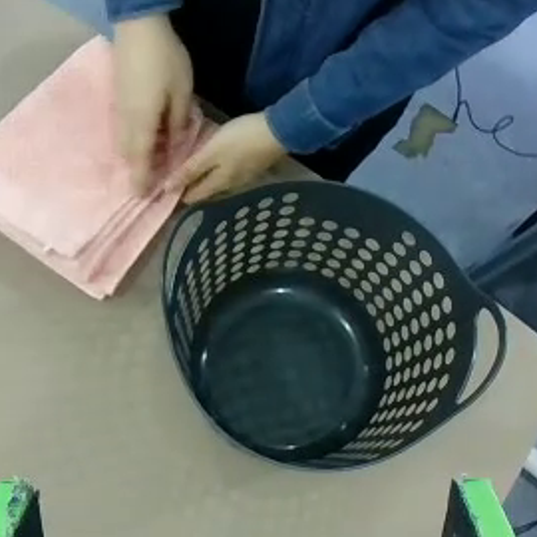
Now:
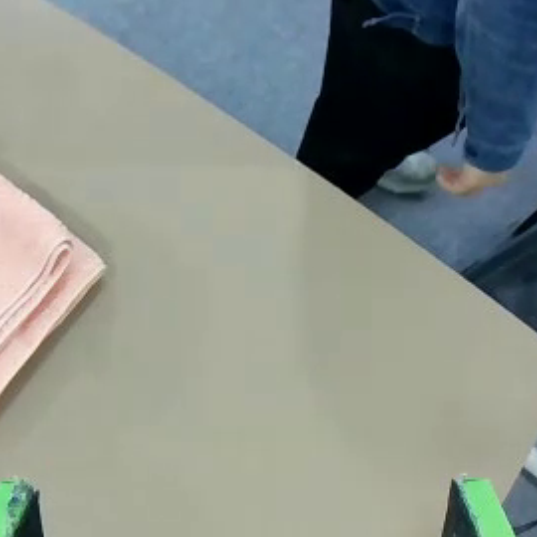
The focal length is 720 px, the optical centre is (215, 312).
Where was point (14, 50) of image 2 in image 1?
[14, 50]
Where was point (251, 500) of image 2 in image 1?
[252, 500]
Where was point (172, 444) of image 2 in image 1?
[172, 444]
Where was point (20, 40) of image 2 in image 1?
[20, 40]
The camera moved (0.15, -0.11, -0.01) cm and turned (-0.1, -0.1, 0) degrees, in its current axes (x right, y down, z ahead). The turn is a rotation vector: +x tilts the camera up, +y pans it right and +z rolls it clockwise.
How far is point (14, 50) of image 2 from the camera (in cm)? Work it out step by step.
Match in image 1: (14, 50)
Lens distortion: too large to triangulate
Depth ≈ 83.8 cm
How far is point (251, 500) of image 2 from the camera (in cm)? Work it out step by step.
Match in image 1: (252, 500)
Lens distortion: small
Corrected for the turn = (252, 500) rotated by (0.1, 0.1, 0) degrees = (253, 499)
Shift in x = 253 − 251 = 2 px, too small to triangulate
Depth ≈ 71.1 cm
